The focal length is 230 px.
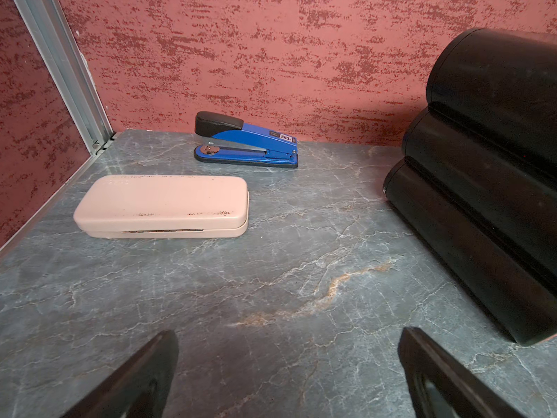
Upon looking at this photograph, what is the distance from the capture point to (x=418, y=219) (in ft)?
0.851

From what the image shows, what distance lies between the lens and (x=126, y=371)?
7.3 cm

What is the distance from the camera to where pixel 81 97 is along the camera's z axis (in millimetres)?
375

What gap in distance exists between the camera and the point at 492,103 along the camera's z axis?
0.587 ft

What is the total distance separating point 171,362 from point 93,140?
456mm

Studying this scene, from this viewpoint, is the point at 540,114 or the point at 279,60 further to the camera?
the point at 279,60

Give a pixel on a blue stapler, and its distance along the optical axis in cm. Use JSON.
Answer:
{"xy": [247, 145], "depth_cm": 35.0}

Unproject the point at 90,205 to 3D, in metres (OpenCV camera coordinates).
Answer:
(-0.185, -0.004, 0.240)

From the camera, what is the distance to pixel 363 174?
362 mm

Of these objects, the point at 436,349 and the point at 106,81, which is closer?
the point at 436,349

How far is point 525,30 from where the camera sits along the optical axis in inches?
13.43

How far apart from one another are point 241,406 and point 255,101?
389mm

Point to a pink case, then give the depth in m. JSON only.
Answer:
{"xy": [161, 206], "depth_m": 0.246}

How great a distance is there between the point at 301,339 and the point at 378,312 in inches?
2.98

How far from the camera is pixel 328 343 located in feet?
0.625

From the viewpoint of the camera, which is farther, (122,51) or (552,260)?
(122,51)

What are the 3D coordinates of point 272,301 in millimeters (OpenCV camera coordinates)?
(-5, 78, 213)

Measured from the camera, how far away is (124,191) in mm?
256

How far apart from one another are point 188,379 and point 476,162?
284 millimetres
